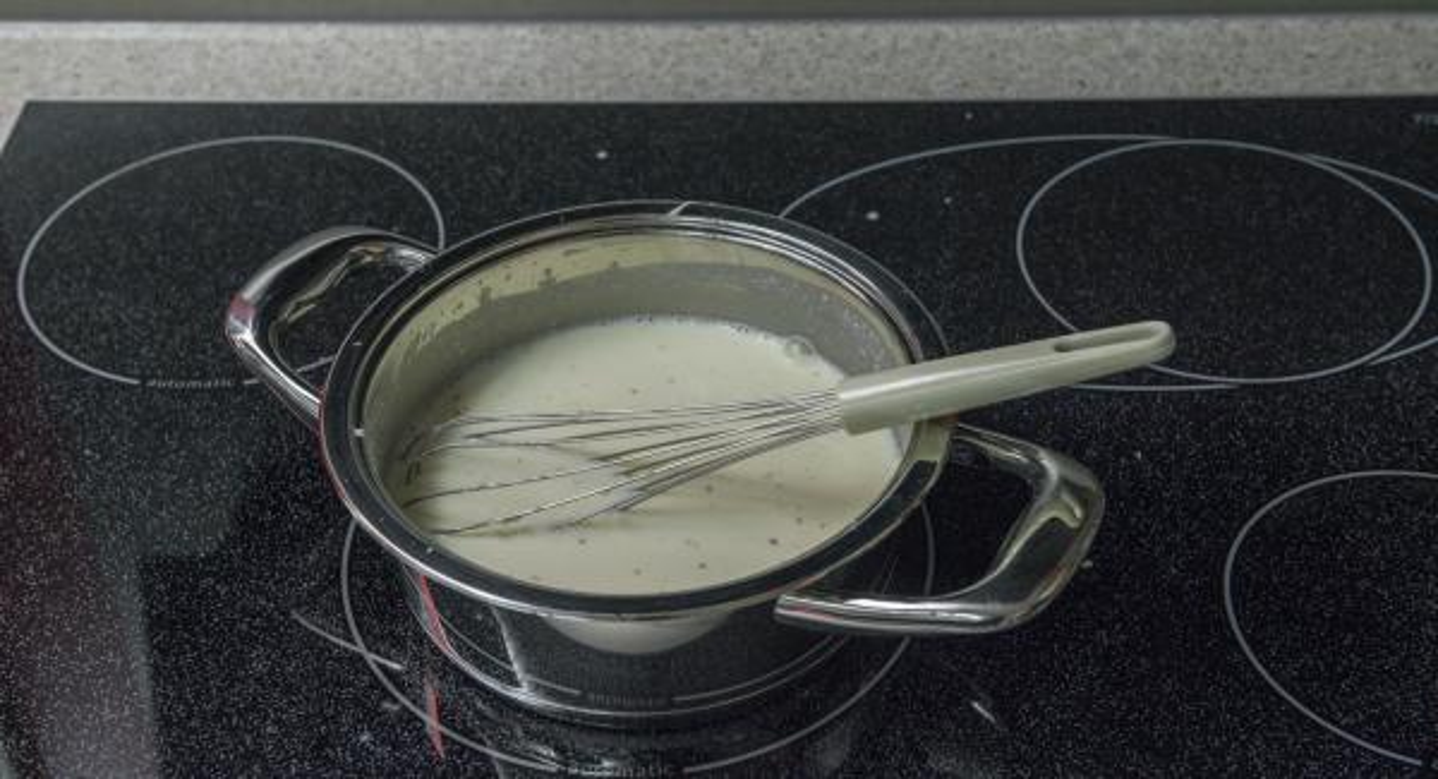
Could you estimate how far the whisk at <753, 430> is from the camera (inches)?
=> Depth: 34.5 in.
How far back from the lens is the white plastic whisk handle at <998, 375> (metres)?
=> About 0.833 m.
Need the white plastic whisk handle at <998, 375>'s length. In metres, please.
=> Best guess, 0.108 m.
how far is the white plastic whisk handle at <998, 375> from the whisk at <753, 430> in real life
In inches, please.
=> Roughly 3.5 in.
